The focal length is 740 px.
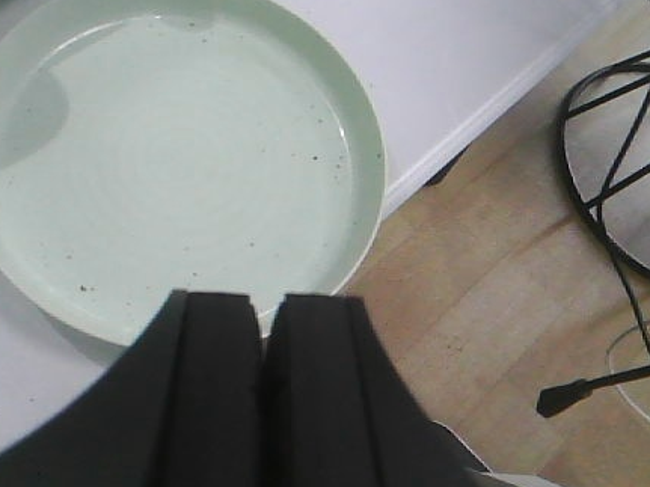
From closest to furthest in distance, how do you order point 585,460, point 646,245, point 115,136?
1. point 115,136
2. point 585,460
3. point 646,245

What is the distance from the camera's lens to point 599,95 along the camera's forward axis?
1435mm

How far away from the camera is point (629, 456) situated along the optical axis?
1217 mm

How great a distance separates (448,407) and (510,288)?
0.762 ft

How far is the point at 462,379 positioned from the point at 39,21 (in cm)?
97.5

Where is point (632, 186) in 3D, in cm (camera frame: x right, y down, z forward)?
(56.1, -10.8, 140.7)

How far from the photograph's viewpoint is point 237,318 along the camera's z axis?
0.107 meters

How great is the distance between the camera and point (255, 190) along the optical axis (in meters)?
0.335

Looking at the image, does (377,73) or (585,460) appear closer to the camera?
(377,73)

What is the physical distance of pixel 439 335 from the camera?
119.8cm

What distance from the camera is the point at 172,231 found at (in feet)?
1.044

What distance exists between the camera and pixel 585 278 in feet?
4.276

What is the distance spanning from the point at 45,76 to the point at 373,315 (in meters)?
0.899

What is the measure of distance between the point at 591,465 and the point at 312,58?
1018 millimetres

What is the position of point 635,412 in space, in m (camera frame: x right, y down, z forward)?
(0.486, 0.262, 1.243)

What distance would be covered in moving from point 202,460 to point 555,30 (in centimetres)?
40.6

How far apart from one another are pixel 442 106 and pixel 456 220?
2.979ft

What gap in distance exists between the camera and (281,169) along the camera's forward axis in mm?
343

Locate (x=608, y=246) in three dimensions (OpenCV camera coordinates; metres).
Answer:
(0.485, 0.002, 1.326)

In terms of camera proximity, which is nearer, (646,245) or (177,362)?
(177,362)

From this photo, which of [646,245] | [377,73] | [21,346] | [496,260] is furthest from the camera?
[646,245]

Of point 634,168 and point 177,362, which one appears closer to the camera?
point 177,362

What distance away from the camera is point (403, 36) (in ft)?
1.309
